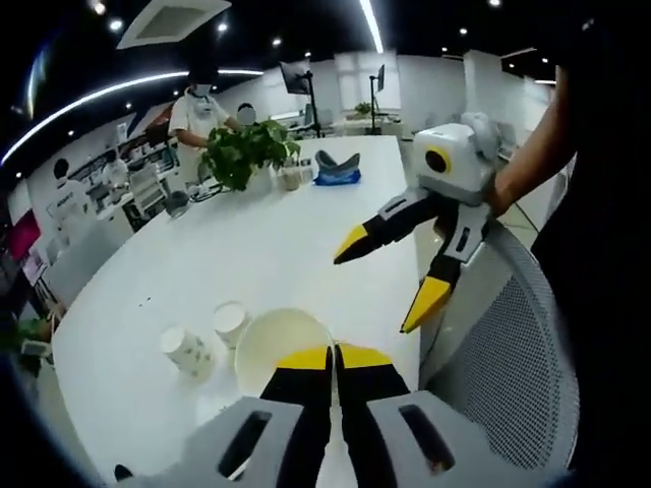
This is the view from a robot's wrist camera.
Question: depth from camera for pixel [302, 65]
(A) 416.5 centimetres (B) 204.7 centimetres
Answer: A

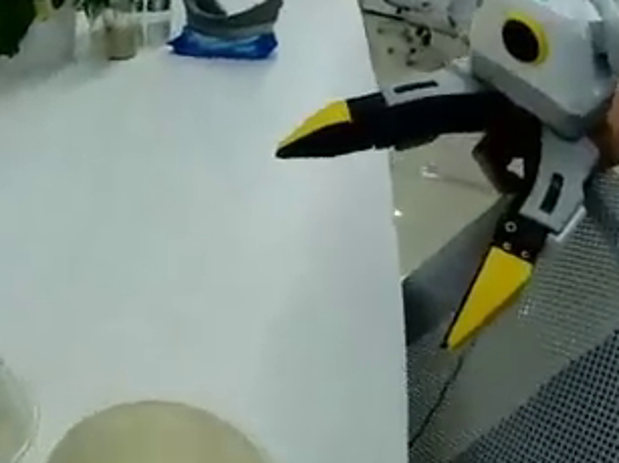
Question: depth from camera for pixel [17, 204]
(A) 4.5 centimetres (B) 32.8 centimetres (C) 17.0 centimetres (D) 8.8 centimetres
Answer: B

